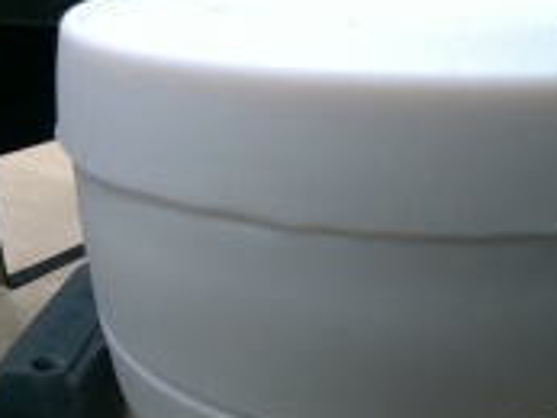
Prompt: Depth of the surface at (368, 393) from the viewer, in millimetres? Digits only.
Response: 59

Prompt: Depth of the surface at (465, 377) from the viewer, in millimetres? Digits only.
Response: 59

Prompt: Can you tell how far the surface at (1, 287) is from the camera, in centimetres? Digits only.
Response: 40.1

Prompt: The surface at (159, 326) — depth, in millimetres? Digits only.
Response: 64

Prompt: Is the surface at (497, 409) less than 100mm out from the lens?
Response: Yep

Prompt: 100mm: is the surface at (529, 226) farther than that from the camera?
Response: Nope

